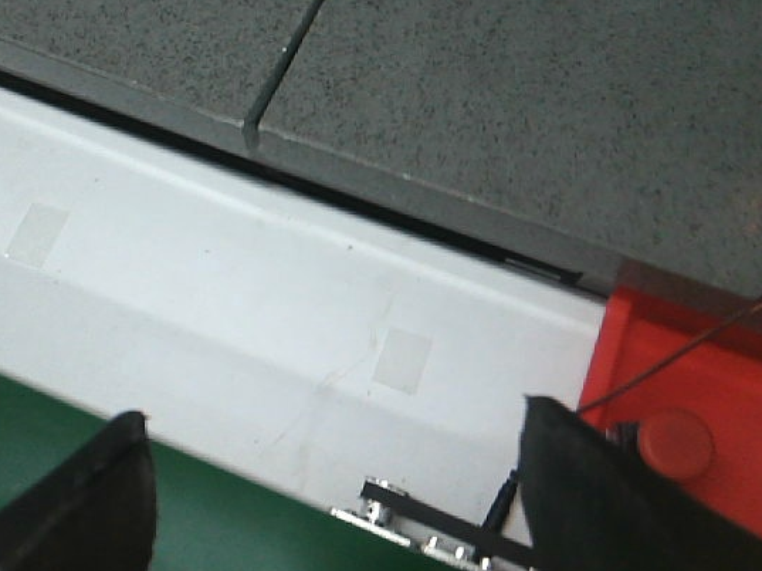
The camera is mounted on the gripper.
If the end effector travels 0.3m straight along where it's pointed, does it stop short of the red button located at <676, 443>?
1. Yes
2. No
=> 2
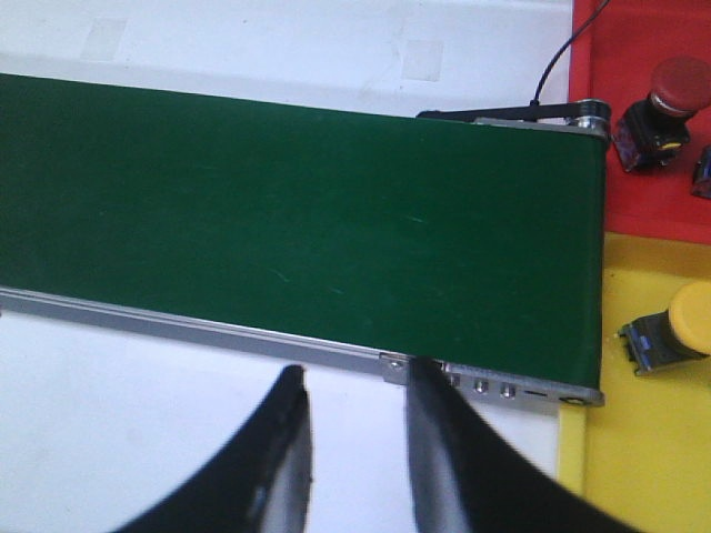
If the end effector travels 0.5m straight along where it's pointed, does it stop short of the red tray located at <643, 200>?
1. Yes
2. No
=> 2
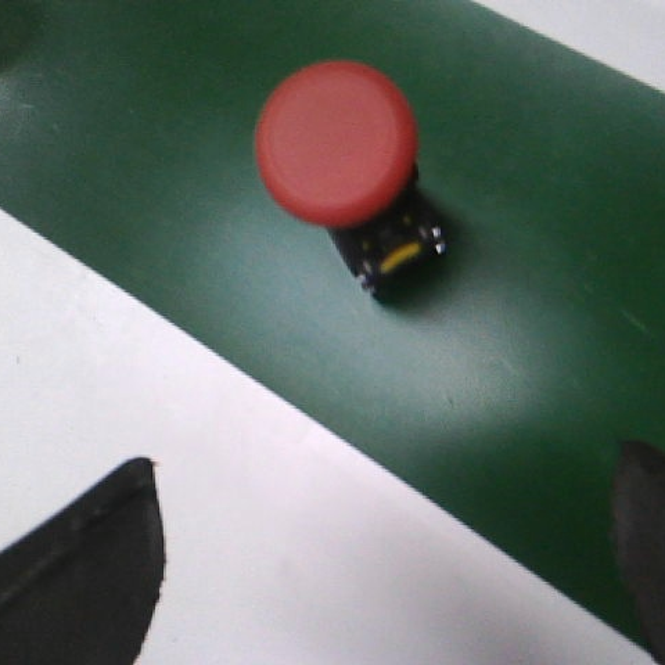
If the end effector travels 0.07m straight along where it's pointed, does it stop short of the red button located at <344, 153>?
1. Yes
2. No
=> 2
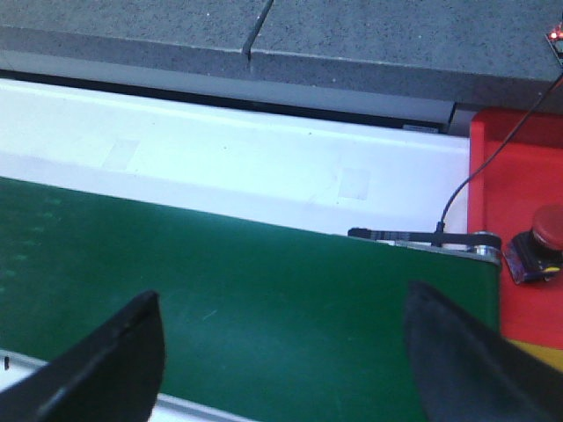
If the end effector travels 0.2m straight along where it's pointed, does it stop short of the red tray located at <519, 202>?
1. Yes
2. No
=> 1
